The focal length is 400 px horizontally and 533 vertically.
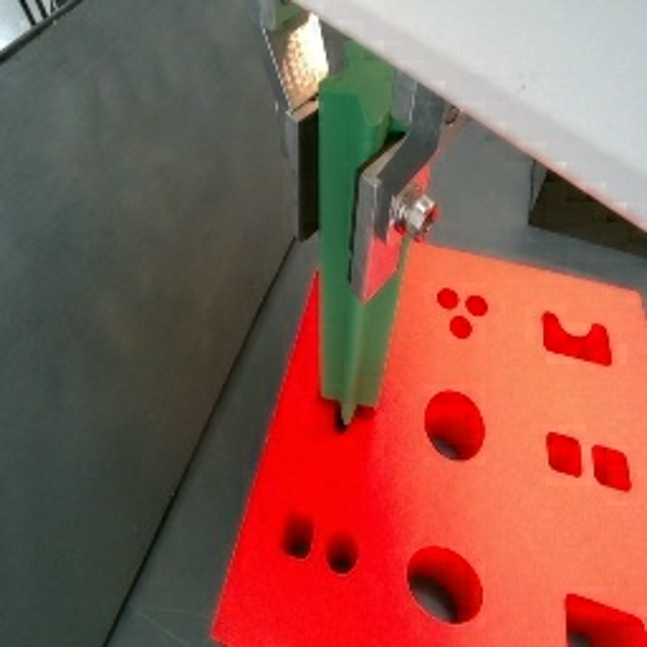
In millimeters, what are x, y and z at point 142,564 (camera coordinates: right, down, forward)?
(-113, 117, 256)

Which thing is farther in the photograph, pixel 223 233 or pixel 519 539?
pixel 223 233

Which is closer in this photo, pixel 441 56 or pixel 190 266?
pixel 441 56

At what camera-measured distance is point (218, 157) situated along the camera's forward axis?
334 mm

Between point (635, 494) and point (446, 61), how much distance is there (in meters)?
0.233

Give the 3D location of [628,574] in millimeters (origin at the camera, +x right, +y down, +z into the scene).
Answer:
(157, 94, 198)

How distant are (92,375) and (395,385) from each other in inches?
7.54

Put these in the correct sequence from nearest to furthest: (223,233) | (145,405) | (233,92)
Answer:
1. (145,405)
2. (223,233)
3. (233,92)

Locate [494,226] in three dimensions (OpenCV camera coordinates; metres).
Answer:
(0.175, -0.074, 0.387)

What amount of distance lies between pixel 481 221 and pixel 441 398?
0.647ft

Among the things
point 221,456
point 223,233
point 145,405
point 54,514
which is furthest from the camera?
point 223,233

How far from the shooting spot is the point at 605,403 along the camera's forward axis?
241 mm

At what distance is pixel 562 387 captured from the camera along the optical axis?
24.7cm

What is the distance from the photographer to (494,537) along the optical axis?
20.8 centimetres

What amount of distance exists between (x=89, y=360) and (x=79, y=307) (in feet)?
0.085

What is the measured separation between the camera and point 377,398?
22.9cm

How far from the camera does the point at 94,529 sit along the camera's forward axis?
23.7 cm

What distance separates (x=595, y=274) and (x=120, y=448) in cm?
40.3

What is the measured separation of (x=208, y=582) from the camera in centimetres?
25.0

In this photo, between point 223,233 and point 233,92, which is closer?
point 223,233

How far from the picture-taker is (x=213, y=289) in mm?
314

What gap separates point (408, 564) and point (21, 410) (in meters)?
0.223

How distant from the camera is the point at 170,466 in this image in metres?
0.273
